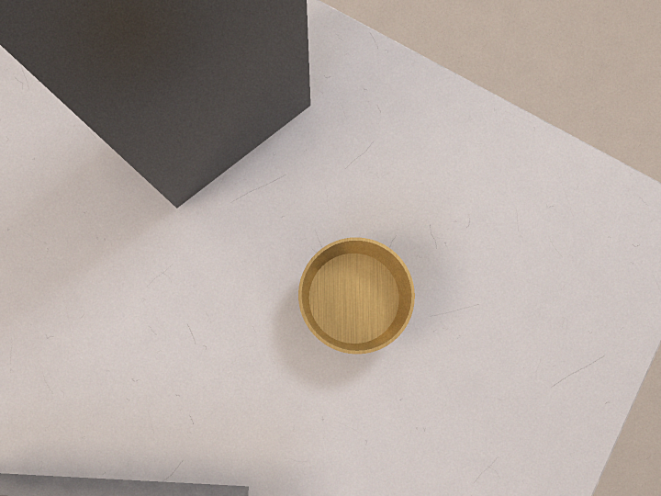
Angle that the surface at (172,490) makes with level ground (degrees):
90°
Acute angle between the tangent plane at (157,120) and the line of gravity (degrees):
0°
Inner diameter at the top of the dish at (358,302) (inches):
2.2 inches
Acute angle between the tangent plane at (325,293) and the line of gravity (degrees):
90°
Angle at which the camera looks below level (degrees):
80°
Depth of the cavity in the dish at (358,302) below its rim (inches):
0.8 inches
